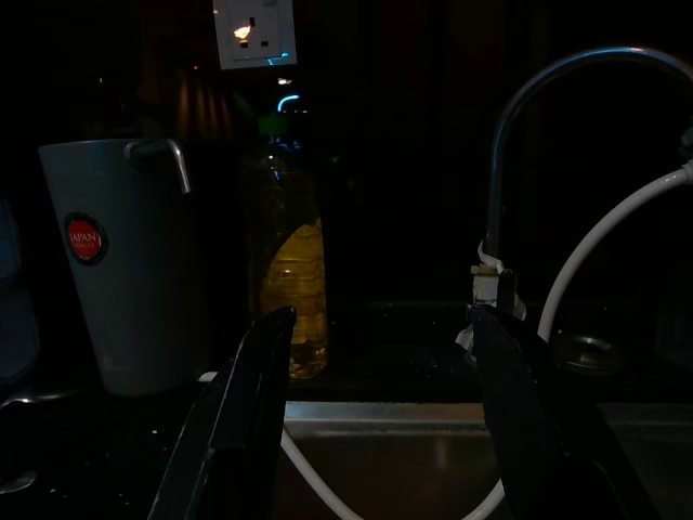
**Question:** farther from camera: the spot at <188, 329> or the spot at <135, 441>?
Options: the spot at <135, 441> | the spot at <188, 329>
**Answer:** the spot at <188, 329>

**Question:** If I drew a straight line from the spot at <666, 425> to the spot at <135, 394>, how long would it be?
Options: 0.49m | 0.19m | 0.79m | 0.30m
**Answer:** 0.49m

**Question:** How much deeper does the spot at <135, 394> sit in the image than the spot at <527, 368>?
Options: 0.72m | 0.15m | 0.33m | 0.07m
**Answer:** 0.33m

**Question:** More than 0.3m between the camera and the spot at <666, 425>?
Options: No | Yes
**Answer:** Yes

**Question:** Does the gap between the lens and the spot at <167, 222> exceed 0.2m?
Options: No | Yes
**Answer:** Yes

**Question:** Tell me if the spot at <504, 152> is nearer to the camera than 0.7m.
Options: Yes | No
**Answer:** Yes

